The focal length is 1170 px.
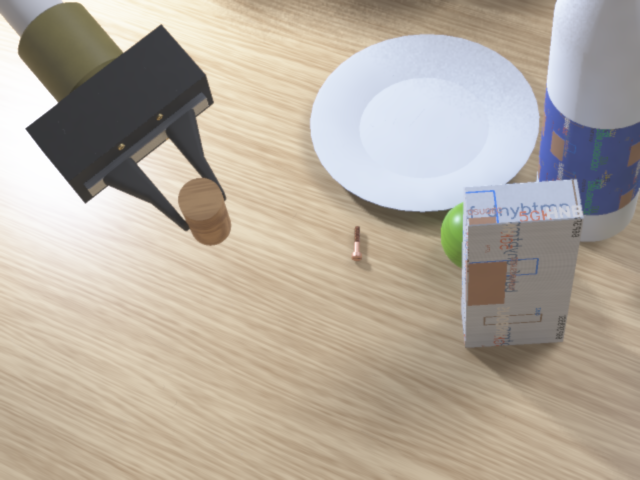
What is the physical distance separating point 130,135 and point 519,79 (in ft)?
1.458

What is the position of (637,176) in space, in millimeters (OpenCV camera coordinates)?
(262, -52, 967)

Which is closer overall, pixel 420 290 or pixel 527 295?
pixel 527 295

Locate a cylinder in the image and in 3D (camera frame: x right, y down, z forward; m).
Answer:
[205,211], at (-0.077, -0.019, 0.789)

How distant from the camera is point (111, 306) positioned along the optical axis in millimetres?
1030

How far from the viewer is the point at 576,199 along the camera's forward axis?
83.1cm

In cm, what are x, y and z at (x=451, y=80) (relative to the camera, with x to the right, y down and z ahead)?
(12.7, -15.4, 113.3)

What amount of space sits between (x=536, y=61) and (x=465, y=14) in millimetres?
94

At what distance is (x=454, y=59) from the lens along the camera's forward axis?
3.736 feet

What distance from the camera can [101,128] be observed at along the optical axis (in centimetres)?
81.2

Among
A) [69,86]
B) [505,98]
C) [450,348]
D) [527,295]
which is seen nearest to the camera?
[69,86]

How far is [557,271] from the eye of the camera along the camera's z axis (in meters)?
0.879

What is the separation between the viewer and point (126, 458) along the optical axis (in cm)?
94.8

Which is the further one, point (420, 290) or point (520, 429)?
point (420, 290)

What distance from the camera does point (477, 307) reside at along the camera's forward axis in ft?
3.020

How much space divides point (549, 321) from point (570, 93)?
0.185 metres

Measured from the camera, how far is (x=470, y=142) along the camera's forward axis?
3.575 feet

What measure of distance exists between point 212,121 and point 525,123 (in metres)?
0.299
